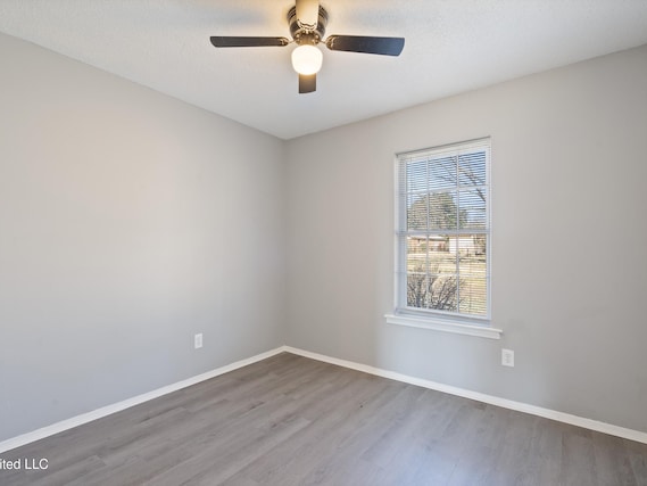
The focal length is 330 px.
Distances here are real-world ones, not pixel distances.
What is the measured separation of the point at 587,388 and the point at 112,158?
12.5ft

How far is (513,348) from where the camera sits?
2619mm

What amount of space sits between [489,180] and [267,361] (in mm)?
2817

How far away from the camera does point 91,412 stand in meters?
2.37

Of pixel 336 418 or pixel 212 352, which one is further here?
pixel 212 352

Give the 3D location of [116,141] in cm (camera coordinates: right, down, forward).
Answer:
(-160, -78, 254)

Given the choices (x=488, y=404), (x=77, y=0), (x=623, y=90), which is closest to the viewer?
(x=77, y=0)

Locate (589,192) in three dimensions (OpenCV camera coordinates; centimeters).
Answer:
(184, -35, 236)

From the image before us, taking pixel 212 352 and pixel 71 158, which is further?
pixel 212 352

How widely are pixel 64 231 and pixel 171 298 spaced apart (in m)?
0.97

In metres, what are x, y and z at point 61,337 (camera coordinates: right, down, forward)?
(-1.80, 0.65, 2.24)

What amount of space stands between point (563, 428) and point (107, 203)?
363 centimetres

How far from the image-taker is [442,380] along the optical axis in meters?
2.94

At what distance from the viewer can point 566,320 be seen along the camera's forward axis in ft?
7.96

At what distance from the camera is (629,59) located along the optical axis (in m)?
2.25

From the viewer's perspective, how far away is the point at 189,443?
2.11 metres

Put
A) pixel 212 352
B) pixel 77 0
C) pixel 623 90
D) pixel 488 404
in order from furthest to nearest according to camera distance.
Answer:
pixel 212 352 > pixel 488 404 > pixel 623 90 > pixel 77 0

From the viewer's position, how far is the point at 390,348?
3230 millimetres

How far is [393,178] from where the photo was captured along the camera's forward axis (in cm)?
324

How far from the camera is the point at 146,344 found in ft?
8.90

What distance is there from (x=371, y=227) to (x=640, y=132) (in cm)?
202

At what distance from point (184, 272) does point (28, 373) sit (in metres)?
1.25

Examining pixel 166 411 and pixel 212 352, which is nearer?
pixel 166 411
